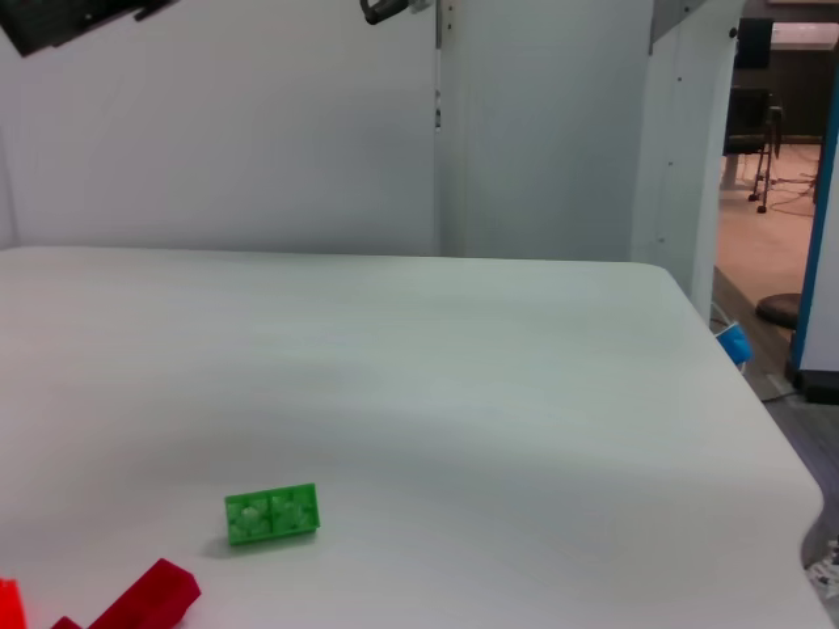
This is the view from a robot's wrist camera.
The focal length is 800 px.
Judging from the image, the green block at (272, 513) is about 3.1 centimetres long.
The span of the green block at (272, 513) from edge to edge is 1.7 centimetres.
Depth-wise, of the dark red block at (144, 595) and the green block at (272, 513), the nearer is the dark red block.
